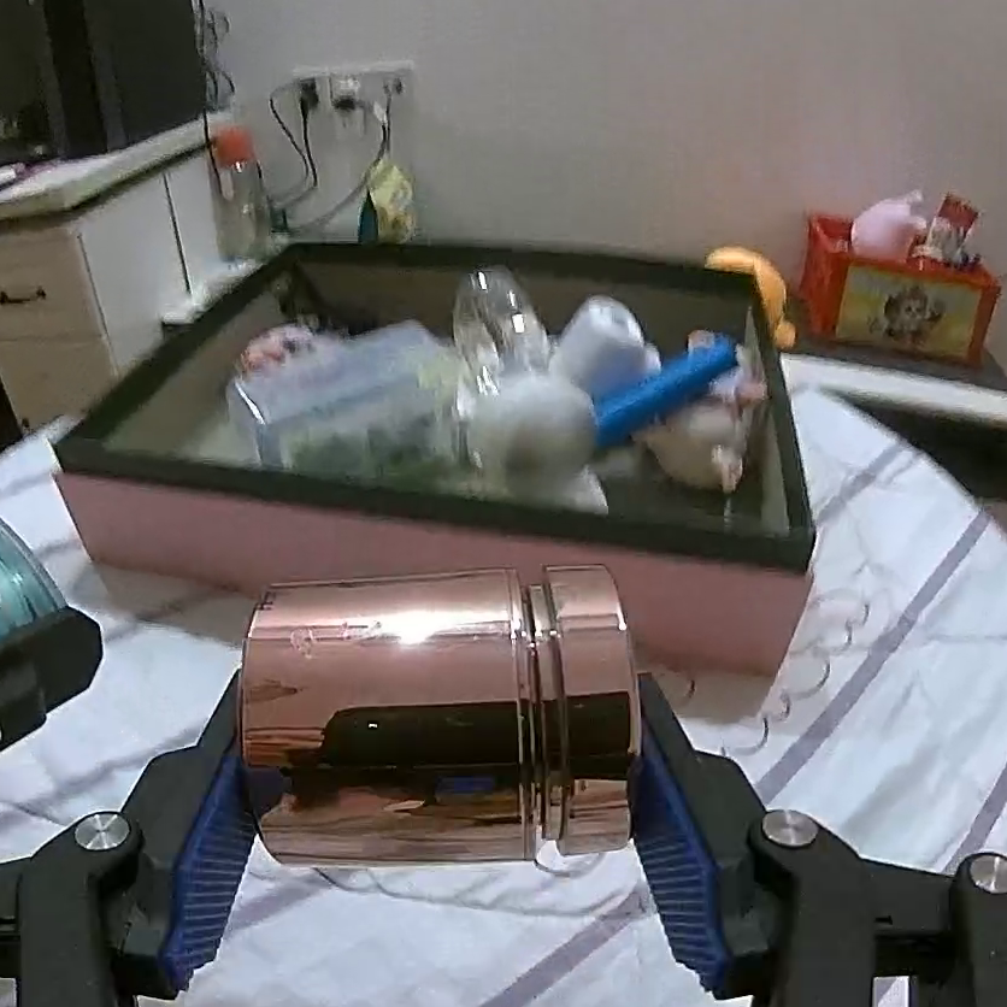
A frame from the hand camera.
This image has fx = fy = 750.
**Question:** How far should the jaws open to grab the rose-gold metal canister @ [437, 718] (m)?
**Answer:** 0.052

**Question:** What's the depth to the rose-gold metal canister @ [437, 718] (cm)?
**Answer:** 9.2

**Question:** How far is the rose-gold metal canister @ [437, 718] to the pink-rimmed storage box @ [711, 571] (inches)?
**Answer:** 5.6

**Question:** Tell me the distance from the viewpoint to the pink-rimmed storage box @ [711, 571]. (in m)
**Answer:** 0.208

